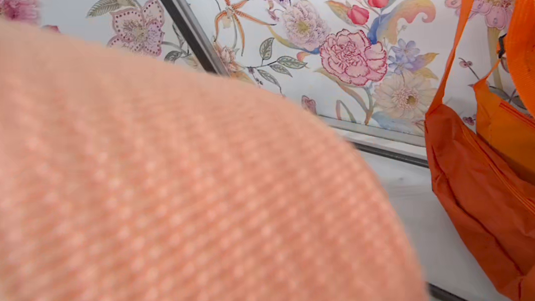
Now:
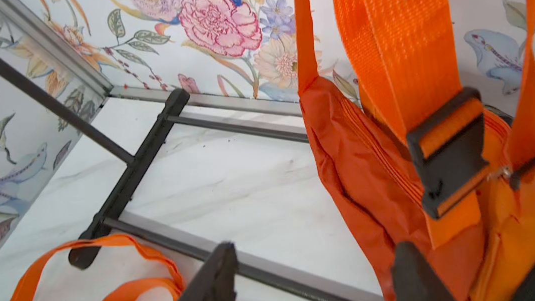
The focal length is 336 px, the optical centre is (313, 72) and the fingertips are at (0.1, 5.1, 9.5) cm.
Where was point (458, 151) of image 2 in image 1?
out of view
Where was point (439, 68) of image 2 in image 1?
out of view
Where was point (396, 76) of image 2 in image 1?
out of view
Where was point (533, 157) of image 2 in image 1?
out of view
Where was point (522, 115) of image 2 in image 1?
out of view
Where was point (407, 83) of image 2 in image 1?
out of view
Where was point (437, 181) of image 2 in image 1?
out of view
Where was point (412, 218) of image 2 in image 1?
[527, 222]
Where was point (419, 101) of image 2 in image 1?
out of view
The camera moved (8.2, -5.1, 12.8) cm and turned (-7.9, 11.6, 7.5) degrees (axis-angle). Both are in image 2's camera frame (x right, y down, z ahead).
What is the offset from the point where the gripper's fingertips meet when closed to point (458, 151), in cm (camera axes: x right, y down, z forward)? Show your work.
In image 1: out of view, so can't triangulate
Depth by eye ≈ 16.4 cm
Right of the camera ≈ 7.1 cm
Down from the camera ≈ 3.6 cm
From the fingertips = (right, down, depth) - fingertips = (7.1, 3.6, 16.4) - (0.1, 5.1, 9.5) = (7.0, -1.5, 6.9) cm
Between the fingers? no
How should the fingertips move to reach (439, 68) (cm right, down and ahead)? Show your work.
In image 1: out of view, so can't triangulate
Depth by eye ≈ 15.1 cm
Right of the camera = (x - centre x) × depth / focal length = (439 - 313) × 15.1 / 336 = 5.7 cm
Down from the camera = (y - centre y) × depth / focal length = (68 - 72) × 15.1 / 336 = -0.2 cm
From the fingertips = (right, down, depth) - fingertips = (5.7, -0.2, 15.1) - (0.1, 5.1, 9.5) = (5.6, -5.3, 5.6) cm
Between the fingers? no
